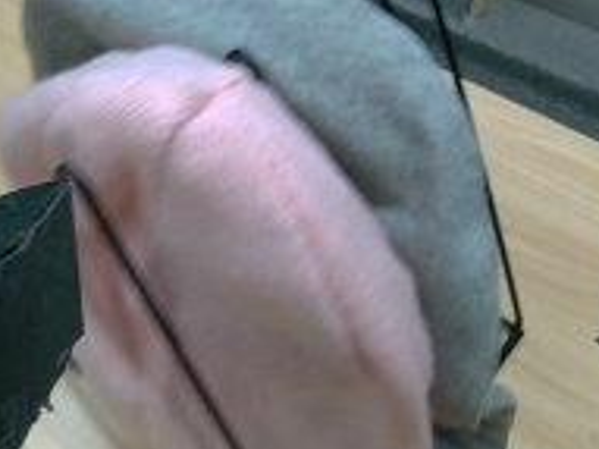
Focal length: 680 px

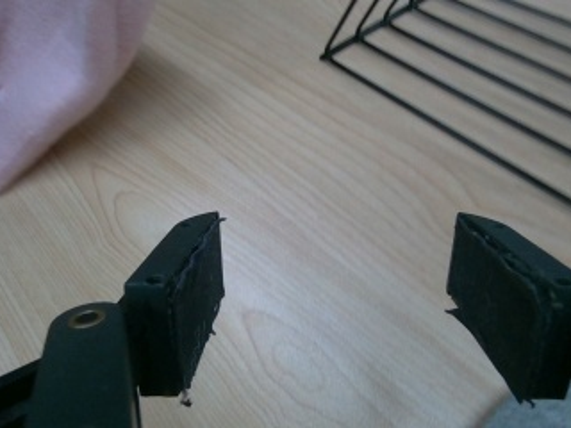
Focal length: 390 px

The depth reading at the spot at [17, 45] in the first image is 47cm.
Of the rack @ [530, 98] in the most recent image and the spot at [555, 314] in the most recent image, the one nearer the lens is the spot at [555, 314] in the most recent image.
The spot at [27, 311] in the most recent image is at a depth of 18cm.
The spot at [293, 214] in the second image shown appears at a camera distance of 20cm.
